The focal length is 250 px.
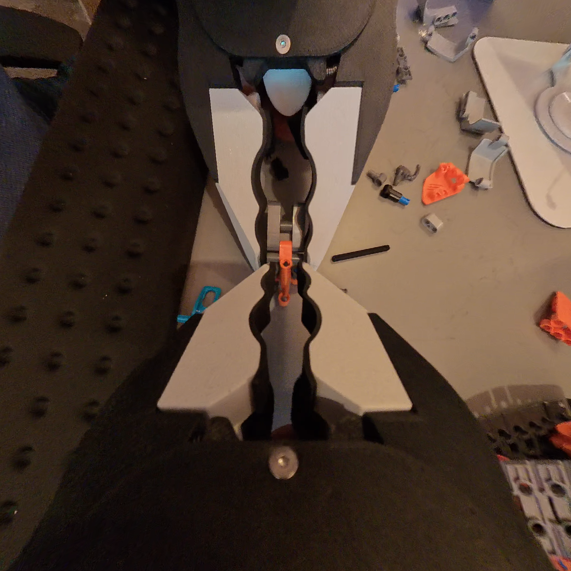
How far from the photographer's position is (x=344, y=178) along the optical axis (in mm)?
129

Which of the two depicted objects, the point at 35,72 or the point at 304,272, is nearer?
the point at 304,272

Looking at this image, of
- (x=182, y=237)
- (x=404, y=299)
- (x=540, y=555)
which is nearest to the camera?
(x=540, y=555)

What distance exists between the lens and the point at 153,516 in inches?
1.64

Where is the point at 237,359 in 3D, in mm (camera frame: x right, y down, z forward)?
(-14, 22, 75)

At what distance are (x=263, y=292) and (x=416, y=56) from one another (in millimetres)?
314

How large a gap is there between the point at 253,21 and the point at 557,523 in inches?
9.84

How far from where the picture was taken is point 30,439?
118 mm

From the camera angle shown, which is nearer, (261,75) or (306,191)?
(261,75)

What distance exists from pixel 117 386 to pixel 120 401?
3.26 inches

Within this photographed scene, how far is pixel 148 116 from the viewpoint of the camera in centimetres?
17.2

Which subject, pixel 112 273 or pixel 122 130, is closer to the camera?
pixel 112 273

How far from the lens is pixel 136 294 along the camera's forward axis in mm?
143

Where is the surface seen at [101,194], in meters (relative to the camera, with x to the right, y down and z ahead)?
(-0.111, -0.054, 0.154)

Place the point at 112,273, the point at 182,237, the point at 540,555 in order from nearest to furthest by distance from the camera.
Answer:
1. the point at 540,555
2. the point at 112,273
3. the point at 182,237

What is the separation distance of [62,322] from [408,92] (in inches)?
13.04

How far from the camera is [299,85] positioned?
130mm

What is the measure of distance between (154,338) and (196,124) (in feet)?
0.38

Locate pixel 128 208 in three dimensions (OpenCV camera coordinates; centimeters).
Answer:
(-9.5, -4.6, 15.4)

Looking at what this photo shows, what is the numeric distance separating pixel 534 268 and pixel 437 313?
104mm

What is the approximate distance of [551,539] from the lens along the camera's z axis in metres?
0.11

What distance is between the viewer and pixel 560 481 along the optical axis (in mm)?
111

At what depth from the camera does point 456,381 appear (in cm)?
17.6
